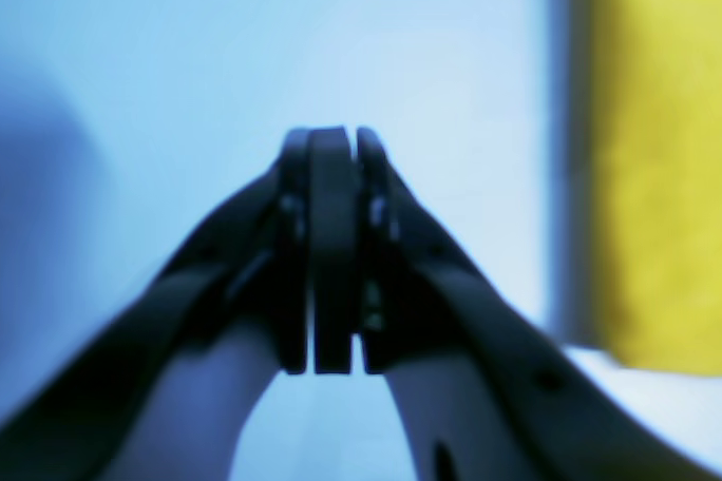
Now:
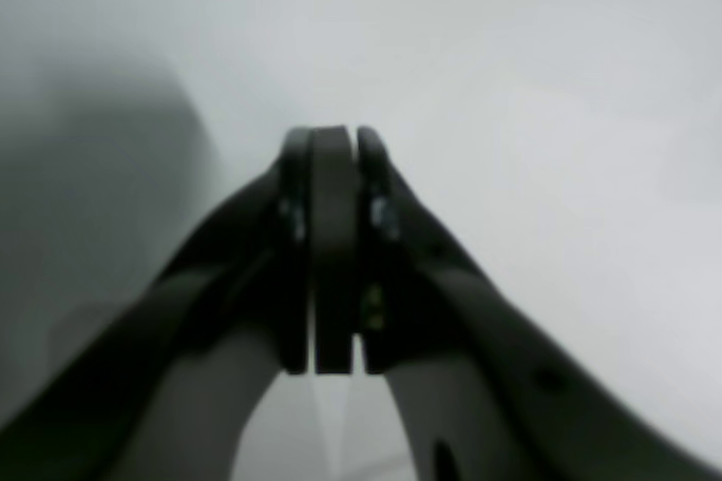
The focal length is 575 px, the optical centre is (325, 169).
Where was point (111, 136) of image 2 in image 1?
out of view
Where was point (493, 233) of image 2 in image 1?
hidden
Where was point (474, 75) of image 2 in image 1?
[155, 142]
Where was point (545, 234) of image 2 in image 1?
hidden
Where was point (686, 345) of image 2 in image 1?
hidden
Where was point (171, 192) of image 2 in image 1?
out of view
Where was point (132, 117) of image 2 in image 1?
out of view
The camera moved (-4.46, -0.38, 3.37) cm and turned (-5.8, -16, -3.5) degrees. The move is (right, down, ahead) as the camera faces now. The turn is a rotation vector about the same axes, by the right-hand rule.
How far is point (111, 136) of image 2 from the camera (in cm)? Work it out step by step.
Match in image 1: out of view, so can't triangulate
Estimated depth ≈ 19.1 cm
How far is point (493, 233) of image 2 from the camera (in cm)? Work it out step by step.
Match in image 1: hidden, so can't triangulate
Estimated depth ≈ 16.5 cm
